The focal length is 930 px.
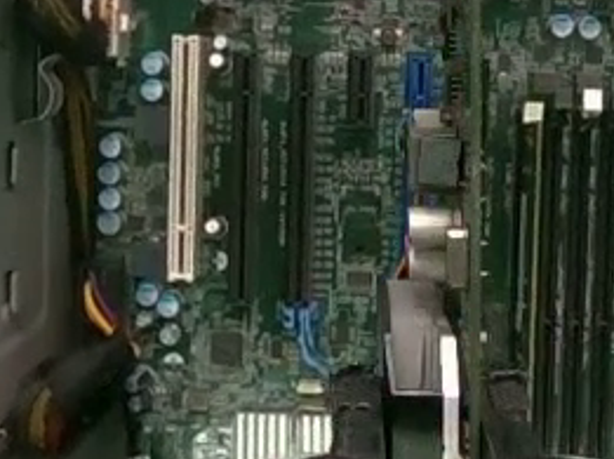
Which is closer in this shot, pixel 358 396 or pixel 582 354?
pixel 358 396

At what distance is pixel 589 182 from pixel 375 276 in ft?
0.275

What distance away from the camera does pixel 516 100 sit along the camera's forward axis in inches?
12.85

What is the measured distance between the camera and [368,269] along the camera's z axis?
0.337 m

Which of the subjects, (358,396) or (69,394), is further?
(69,394)

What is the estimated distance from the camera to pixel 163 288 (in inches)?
13.40

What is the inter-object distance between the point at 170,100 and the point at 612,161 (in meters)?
0.158

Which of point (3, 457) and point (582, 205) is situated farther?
point (582, 205)

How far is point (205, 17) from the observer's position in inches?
12.99

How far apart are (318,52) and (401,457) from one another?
214 millimetres

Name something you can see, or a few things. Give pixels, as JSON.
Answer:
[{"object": "gpu", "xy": [455, 413]}]

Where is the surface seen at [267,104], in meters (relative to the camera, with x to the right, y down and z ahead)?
(-0.014, -0.045, 0.333)

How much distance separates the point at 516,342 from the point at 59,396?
157 mm

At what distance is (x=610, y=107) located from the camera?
31.0 centimetres

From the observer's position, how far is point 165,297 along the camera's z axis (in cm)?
33.8

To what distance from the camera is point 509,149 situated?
1.076ft

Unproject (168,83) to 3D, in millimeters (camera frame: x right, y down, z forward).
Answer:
(-49, -52, 330)

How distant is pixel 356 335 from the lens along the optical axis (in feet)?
1.116
